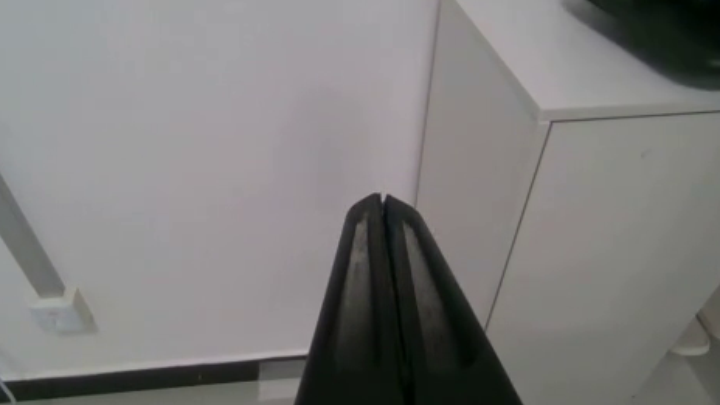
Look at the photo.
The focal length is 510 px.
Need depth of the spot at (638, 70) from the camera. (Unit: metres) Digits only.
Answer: 0.383
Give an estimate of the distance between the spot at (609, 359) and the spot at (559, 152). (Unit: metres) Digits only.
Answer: 0.344
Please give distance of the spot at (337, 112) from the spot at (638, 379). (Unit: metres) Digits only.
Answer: 0.505
